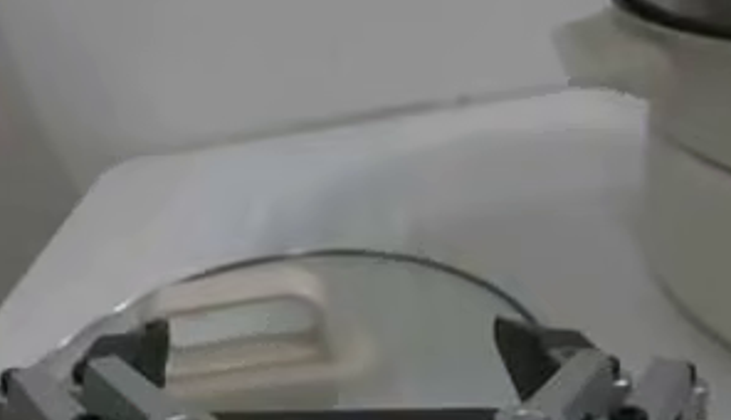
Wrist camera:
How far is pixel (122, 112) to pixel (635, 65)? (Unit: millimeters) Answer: About 514 mm, straight-line.
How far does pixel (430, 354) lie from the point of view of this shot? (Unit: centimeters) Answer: I'd say 40.2 cm.
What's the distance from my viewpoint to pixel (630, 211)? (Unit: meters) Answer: Its depth is about 0.503 m.
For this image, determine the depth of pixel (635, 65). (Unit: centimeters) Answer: That's 33.9 cm.
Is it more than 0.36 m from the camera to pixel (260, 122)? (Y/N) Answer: Y
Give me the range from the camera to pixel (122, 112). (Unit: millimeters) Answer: The camera is 728 mm from pixel (122, 112).
